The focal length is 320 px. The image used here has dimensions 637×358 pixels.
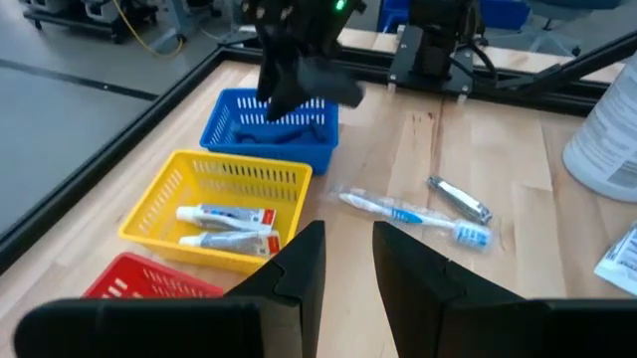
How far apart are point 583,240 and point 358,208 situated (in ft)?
0.763

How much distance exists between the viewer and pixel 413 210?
1.142 feet

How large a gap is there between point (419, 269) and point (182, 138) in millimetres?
439

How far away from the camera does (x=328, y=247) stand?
0.328 m

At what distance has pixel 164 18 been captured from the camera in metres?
2.696

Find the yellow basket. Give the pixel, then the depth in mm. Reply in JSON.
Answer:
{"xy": [239, 177], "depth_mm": 354}

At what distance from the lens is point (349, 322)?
0.915 feet

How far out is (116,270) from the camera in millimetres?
259

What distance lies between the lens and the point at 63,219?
0.358 m

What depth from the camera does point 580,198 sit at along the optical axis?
363 mm

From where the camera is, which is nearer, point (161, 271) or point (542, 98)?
point (161, 271)

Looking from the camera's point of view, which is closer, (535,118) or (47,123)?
(535,118)

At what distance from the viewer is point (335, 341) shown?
0.269 m

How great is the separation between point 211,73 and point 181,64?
198.4 cm

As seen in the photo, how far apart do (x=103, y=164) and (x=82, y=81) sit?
2.282m

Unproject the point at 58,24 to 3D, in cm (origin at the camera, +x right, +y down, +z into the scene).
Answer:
(-206.5, -123.9, 250.6)

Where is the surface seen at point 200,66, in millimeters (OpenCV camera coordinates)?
(-205, -197, 546)

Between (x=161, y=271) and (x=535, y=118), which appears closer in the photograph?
(x=161, y=271)
